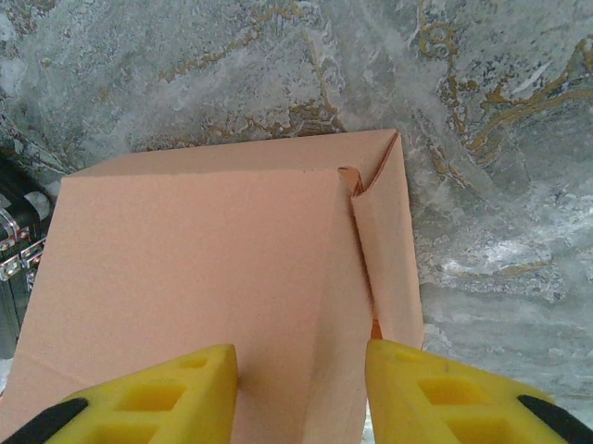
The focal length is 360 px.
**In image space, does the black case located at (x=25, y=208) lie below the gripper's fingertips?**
No.

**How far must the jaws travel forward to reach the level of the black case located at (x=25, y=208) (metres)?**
0.165 m.

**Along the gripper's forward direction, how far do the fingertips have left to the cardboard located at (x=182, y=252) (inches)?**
1.2 in.

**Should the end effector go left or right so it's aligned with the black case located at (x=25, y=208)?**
Left.

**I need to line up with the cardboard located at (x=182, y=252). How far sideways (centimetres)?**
3.8 cm left.

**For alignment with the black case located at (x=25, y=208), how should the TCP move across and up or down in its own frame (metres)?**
0.194 m left / 0.028 m down.

